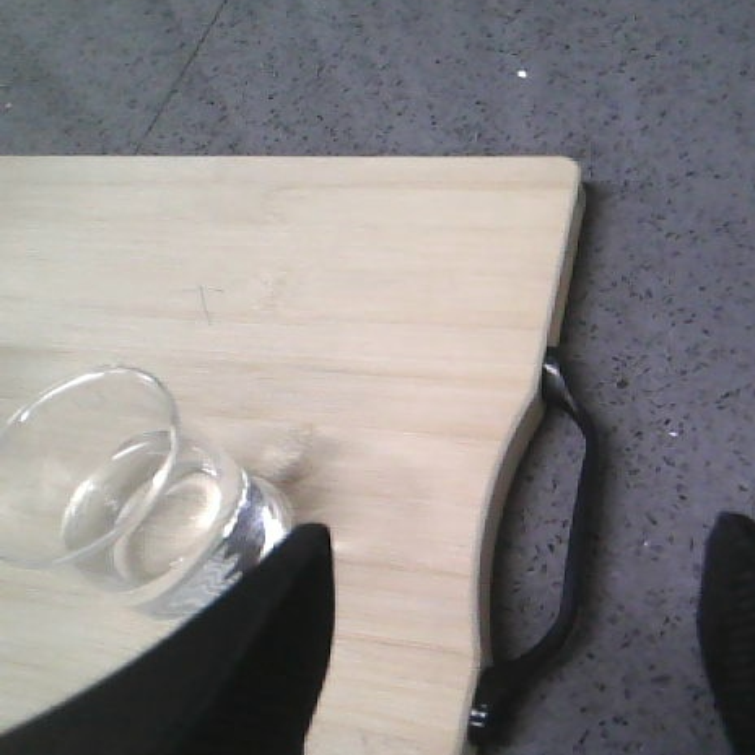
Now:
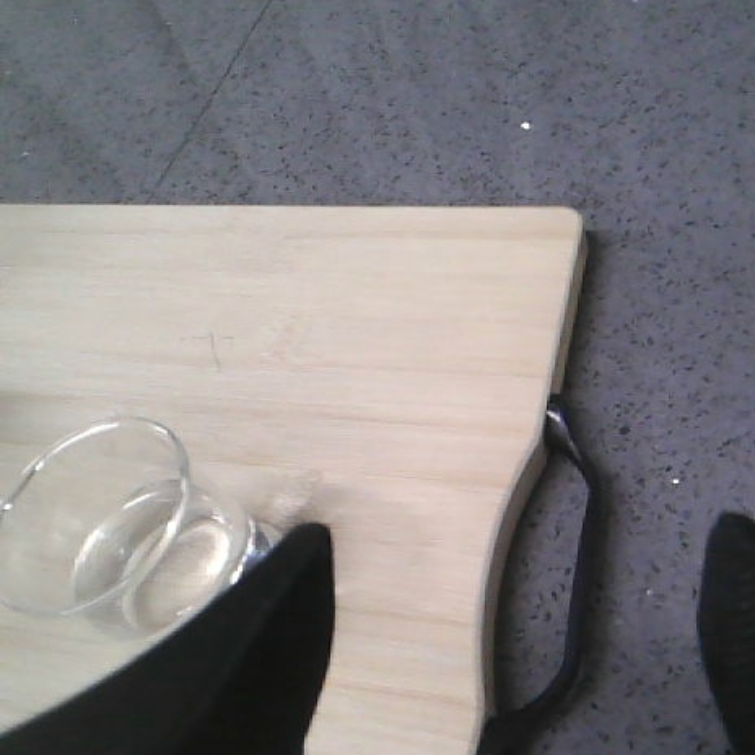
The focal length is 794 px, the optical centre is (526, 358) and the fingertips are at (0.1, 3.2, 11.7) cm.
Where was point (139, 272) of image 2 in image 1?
[126, 225]
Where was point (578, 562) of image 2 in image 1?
[575, 515]
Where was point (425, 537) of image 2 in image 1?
[421, 490]
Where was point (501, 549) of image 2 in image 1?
[498, 501]
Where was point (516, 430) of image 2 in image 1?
[513, 383]
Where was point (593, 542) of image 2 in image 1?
[590, 496]
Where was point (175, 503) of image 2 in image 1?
[165, 455]
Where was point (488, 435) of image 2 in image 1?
[484, 388]
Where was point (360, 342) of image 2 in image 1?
[353, 295]
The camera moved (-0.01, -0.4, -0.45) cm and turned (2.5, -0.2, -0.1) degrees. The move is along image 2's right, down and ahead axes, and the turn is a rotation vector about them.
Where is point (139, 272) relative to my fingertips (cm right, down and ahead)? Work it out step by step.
In image 1: (126, 225)
Lens distortion: small, but the shift is too small to rely on once the turn is undone
Estimated depth: about 32.0 cm
Right of the camera = (x - centre x) * depth / focal length = (139 - 526) * 32.0 / 794 = -15.6 cm
Down from the camera = (y - centre y) * depth / focal length = (272 - 358) * 32.0 / 794 = -3.5 cm
From the fingertips = (right, down, depth) - fingertips = (-15.6, -3.5, 32.0) - (0.1, 3.2, 11.7) = (-15.7, -6.7, 20.3) cm
Between the fingers? no
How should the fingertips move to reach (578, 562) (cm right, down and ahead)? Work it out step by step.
In image 1: (575, 515)
Lens distortion: small, but the shift is too small to rely on once the turn is undone
Estimated depth: about 22.1 cm
Right of the camera = (x - centre x) * depth / focal length = (578 - 526) * 22.1 / 794 = 1.4 cm
Down from the camera = (y - centre y) * depth / focal length = (562 - 358) * 22.1 / 794 = 5.7 cm
From the fingertips = (right, down, depth) - fingertips = (1.4, 5.7, 22.1) - (0.1, 3.2, 11.7) = (1.3, 2.5, 10.4) cm
Between the fingers? no
